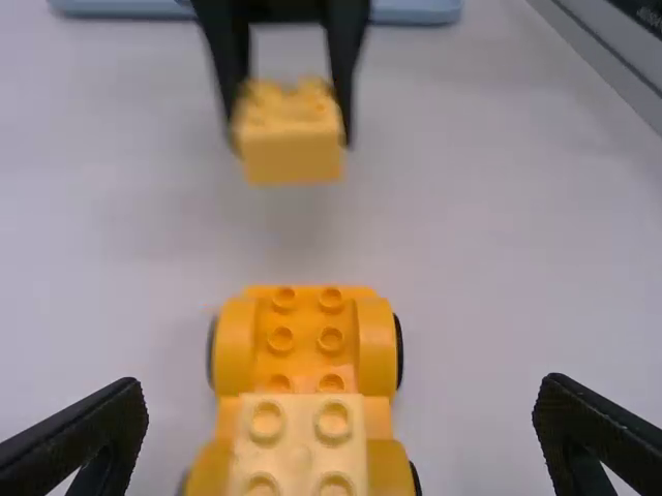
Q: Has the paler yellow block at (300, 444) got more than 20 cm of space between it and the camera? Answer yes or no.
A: no
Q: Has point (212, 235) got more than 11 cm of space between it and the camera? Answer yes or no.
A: yes
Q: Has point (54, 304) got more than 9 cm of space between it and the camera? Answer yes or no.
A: yes
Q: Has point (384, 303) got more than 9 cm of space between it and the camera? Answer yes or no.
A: yes
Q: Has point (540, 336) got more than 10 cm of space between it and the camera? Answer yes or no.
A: yes
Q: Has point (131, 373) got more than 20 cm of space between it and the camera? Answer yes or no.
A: no
